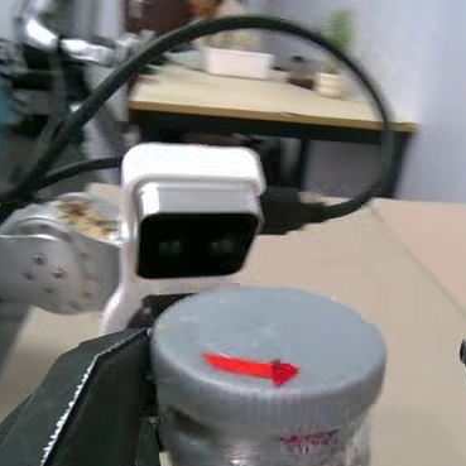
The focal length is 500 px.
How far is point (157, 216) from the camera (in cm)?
15.7
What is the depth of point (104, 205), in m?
0.260
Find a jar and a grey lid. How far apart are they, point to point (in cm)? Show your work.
Jar: pixel (270, 373), depth: about 9.1 cm
Grey lid: pixel (301, 328), depth: about 10.5 cm
Offset in the image plane: about 1.0 cm
Depth offset = 10.5 - 9.1 = 1.4 cm
Straight-line distance = sqrt(offset in the image plane^2 + depth offset^2) = sqrt(1.0^2 + 1.4^2) = 1.7 cm
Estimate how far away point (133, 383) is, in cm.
8.9
